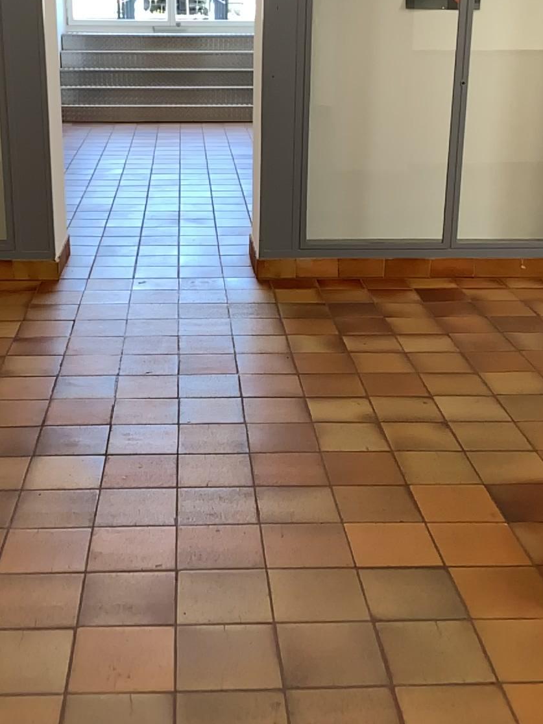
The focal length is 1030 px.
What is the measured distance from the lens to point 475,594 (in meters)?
2.86

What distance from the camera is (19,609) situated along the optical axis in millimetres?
2734

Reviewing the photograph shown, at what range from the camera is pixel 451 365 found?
4456 millimetres

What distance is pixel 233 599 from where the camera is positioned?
2809mm

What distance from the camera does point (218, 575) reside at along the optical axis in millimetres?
2916

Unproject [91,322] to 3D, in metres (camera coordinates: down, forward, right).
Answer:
(-0.19, 4.91, -0.86)

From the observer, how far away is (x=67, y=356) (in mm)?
4485

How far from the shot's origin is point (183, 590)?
2.84 metres

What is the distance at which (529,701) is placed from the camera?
8.10ft

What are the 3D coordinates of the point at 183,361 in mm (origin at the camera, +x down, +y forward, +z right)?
(-5, 4466, -377)

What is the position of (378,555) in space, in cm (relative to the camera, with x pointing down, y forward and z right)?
(55, 303, 30)

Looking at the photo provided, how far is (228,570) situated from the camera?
116 inches
